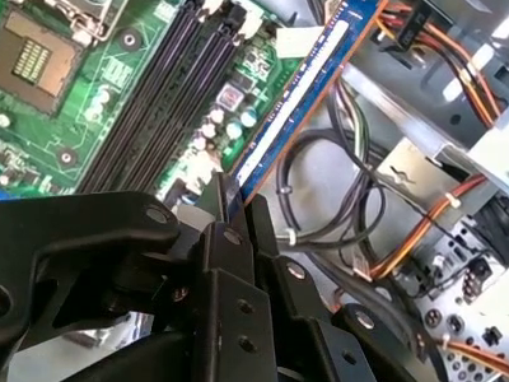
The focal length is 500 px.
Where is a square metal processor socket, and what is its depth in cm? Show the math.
Position in the image: (32, 64)
Endpoints: (14, 95), (49, 30)
Apparent size = sqrt((49 - 14)^2 + (95 - 30)^2) = 74 px
Actual size ≈ 3.9 cm
Depth = focal length * actual size / apparent size = 500 * 3.9 / 74 = 26.4 cm
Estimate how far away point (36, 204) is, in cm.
9.2
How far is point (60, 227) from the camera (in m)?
0.092
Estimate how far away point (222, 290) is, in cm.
9.4
